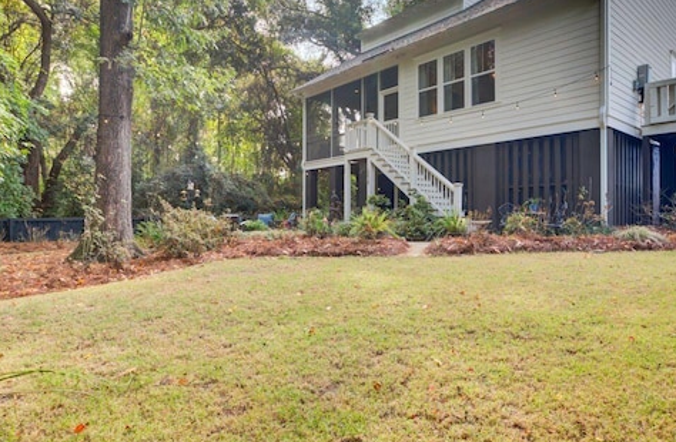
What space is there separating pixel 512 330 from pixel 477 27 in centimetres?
953

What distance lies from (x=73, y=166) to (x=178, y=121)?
728 cm

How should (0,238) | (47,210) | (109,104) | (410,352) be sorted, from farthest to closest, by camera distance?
(47,210), (0,238), (109,104), (410,352)

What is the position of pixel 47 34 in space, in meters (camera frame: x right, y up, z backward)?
(-8.58, 5.59, -13.67)

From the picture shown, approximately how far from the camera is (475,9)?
447 inches

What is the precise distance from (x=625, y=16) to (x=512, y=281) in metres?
8.10

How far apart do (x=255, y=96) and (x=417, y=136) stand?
37.4 feet

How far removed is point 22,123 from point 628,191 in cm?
1290

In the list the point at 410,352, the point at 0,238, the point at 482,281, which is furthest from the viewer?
the point at 0,238

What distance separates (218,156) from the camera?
25227mm

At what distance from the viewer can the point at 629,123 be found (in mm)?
8922

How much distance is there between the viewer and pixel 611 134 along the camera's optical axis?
8350 mm

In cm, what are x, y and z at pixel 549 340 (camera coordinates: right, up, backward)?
(142, -80, -279)

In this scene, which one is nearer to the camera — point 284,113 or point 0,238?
point 0,238

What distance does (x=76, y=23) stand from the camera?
1389cm

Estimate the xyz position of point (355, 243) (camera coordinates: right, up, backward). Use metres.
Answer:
(0.35, -0.40, -7.95)

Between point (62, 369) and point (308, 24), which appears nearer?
point (62, 369)

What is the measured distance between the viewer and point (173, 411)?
8.02ft

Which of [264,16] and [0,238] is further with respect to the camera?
[264,16]

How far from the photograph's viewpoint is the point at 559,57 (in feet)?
29.5

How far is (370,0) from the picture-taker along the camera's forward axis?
21.0 m

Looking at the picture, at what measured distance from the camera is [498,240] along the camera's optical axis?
7.09m

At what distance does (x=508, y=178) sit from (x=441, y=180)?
173 cm
